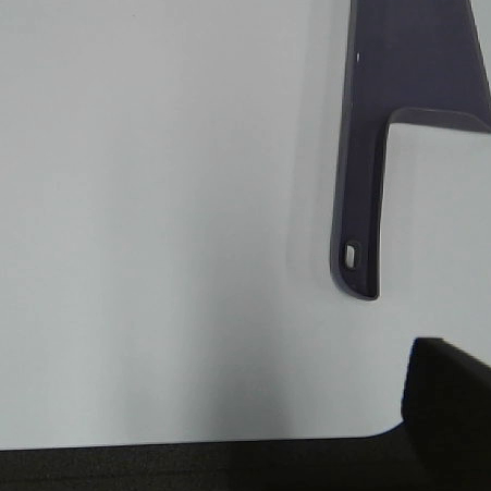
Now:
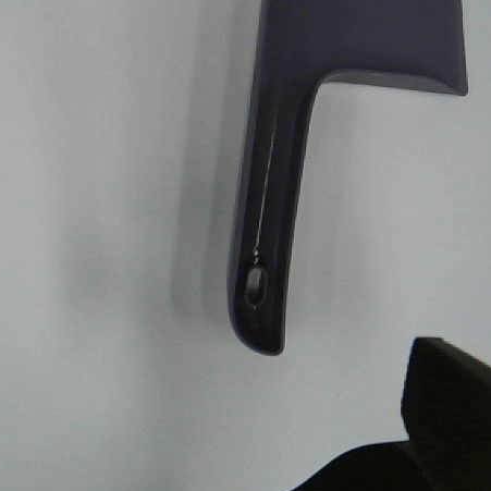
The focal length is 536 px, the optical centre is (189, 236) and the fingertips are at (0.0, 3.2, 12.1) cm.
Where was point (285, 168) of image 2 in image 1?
[369, 177]
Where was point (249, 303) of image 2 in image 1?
[348, 266]
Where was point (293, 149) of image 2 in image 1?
[374, 165]
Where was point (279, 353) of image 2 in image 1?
[374, 299]
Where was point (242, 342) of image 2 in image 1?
[342, 293]
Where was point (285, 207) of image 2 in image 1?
[372, 204]
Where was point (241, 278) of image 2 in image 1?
[342, 250]
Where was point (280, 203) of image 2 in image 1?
[368, 198]
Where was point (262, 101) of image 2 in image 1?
[351, 134]
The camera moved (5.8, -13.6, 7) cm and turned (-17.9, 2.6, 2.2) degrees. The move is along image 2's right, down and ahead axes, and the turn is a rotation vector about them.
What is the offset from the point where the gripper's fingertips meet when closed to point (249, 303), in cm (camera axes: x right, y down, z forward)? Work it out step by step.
In image 1: (348, 266)
Lens distortion: small
With the camera's turn undone = (348, 266) rotated by (17.9, -2.6, -2.2) degrees = (324, 90)
Parallax in y = 90 - 303 = -213 px
Pixels from centre = 90 - 236 = -146 px
Depth = (focal length * move down - pixels from centre * move ahead) / parallax = (536 * (-13.6) - (-146) * 7) / (-213) = (-7289.6 - (-1022)) / (-213) = -6267.6 / (-213) = 29.4 cm
Right of the camera = (x - centre x) * depth / focal length = (249 - 189) * 29.4 / 536 = 3.3 cm
Down from the camera = (y - centre y) * depth / focal length = (303 - 236) * 29.4 / 536 = 3.7 cm
Offset = (right, down, depth) - fingertips = (3.3, 3.7, 29.4) - (0.0, 3.2, 12.1) = (3.3, 0.5, 17.3) cm
Between the fingers? no
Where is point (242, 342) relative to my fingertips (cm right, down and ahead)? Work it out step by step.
In image 1: (342, 293)
Lens distortion: small
With the camera's turn undone = (342, 293) rotated by (17.9, -2.6, -2.2) degrees = (317, 119)
Parallax in y = 119 - 342 = -223 px
Pixels from centre = 119 - 236 = -117 px
Depth = (focal length * move down - pixels from centre * move ahead) / parallax = (536 * (-13.6) - (-117) * 7) / (-223) = (-7289.6 - (-819)) / (-223) = -6470.6 / (-223) = 29.0 cm
Right of the camera = (x - centre x) * depth / focal length = (242 - 189) * 29.0 / 536 = 2.9 cm
Down from the camera = (y - centre y) * depth / focal length = (342 - 236) * 29.0 / 536 = 5.7 cm
Offset = (right, down, depth) - fingertips = (2.9, 5.7, 29.0) - (0.0, 3.2, 12.1) = (2.9, 2.5, 16.9) cm
Between the fingers? no
